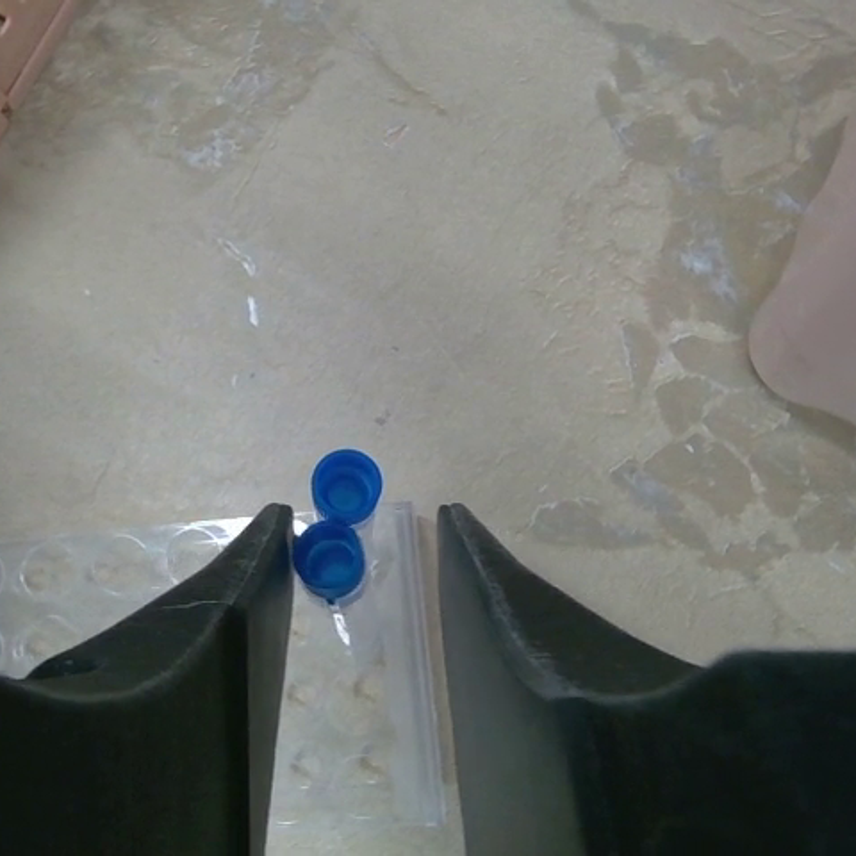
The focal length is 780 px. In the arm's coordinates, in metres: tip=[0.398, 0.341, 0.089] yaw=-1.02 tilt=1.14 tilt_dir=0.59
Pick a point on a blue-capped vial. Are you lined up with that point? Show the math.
Blue-capped vial: at (345, 477)
Going straight down, the gripper lands at: (364, 519)
Gap right in the picture ≈ -0.003 m
Gap up in the picture ≈ 0.005 m
Picture right, in the arm's axes = (cos(yaw), sin(yaw)) = (cos(-1.02), sin(-1.02)) = (0.523, -0.852)
Picture up, in the arm's axes = (-sin(yaw), cos(yaw)) = (0.852, 0.523)
Move = gap right * picture right + gap up * picture up = -0.003 * (0.523, -0.852) + 0.005 * (0.852, 0.523) = (0.003, 0.005) m
Target = tip + move = (0.398, 0.341) + (0.003, 0.005) = (0.401, 0.346) m
Length of the move = sqrt(0.003^2 + 0.005^2) = 0.006 m
Lined up (within 0.02 m)? 0.006 < 0.02, so yes
